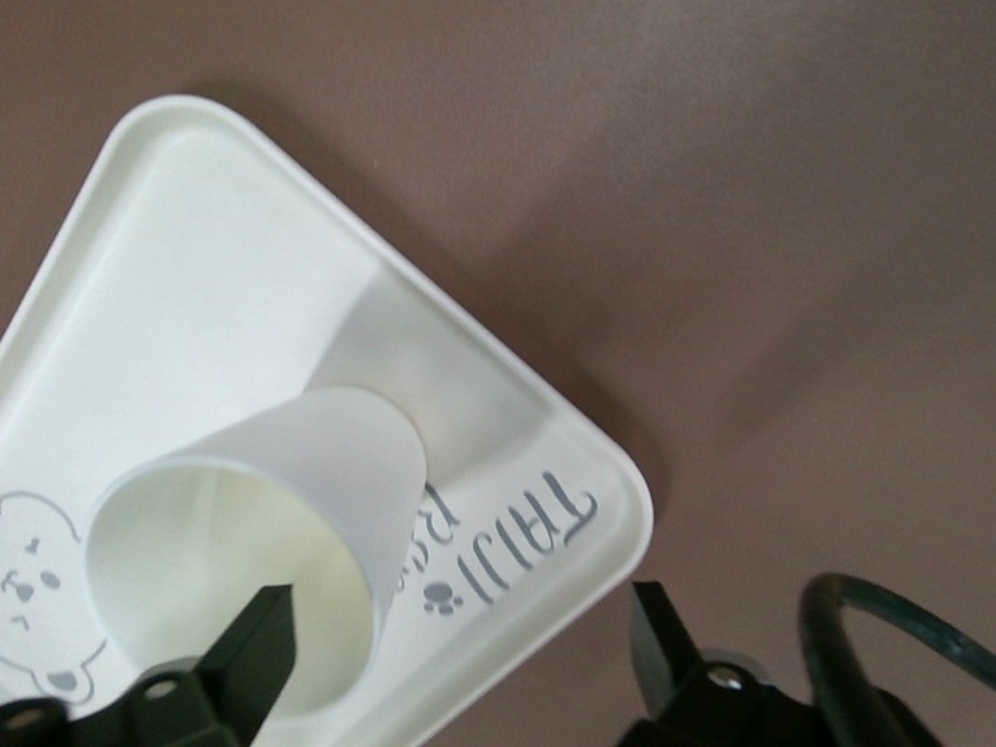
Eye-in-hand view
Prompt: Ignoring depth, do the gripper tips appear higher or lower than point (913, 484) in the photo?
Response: Lower

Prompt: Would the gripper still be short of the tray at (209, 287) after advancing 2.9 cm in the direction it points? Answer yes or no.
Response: Yes

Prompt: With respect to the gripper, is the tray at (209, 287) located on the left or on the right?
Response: Left

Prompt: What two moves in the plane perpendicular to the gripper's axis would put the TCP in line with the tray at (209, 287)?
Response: 9.1 cm to the left, 8.5 cm up

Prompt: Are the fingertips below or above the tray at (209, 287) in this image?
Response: Below

